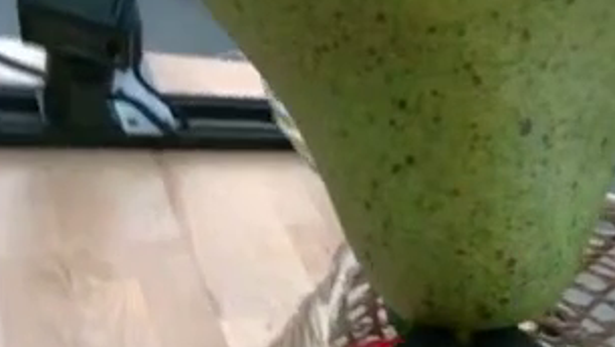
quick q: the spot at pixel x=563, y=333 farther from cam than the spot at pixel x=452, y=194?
yes
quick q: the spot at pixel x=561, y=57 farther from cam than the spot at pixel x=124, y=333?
no
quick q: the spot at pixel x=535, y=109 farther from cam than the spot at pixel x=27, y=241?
no
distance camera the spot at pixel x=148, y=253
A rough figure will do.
Close to 21 inches.
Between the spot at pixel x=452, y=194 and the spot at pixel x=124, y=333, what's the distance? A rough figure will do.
That's roughly 17 inches.
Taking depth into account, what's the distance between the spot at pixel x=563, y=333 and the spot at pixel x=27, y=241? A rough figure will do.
Roughly 16 inches in a straight line.
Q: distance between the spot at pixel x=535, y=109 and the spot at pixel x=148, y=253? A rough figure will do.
19 inches or so.
